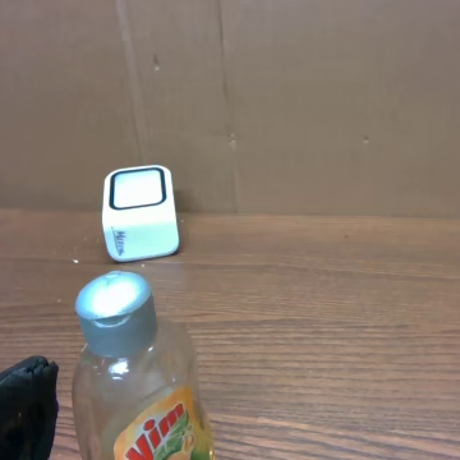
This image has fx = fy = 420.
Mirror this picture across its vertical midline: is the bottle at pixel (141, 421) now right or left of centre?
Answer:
Right.
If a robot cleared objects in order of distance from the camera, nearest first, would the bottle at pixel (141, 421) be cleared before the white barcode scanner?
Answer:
Yes.
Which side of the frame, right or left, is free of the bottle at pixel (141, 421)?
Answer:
Right.
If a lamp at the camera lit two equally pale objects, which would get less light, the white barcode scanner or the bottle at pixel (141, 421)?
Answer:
The white barcode scanner.
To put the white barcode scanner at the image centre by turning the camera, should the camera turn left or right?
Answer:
Left.
